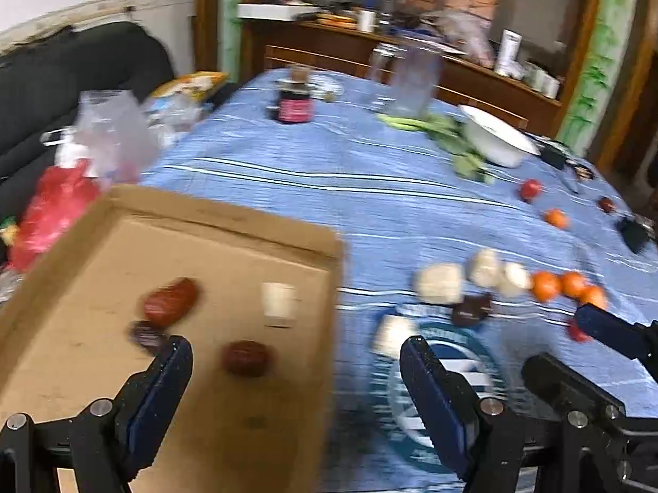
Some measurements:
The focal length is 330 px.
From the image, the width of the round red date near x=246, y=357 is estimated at 3 centimetres.
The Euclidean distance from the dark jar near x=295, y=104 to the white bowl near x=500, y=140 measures 32 centimetres.
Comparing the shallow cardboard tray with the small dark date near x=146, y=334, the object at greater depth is the shallow cardboard tray.
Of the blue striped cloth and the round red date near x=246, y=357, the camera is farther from the blue striped cloth.
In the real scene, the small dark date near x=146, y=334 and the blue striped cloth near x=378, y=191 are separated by 28 centimetres, point to point.
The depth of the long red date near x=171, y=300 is 20 centimetres.
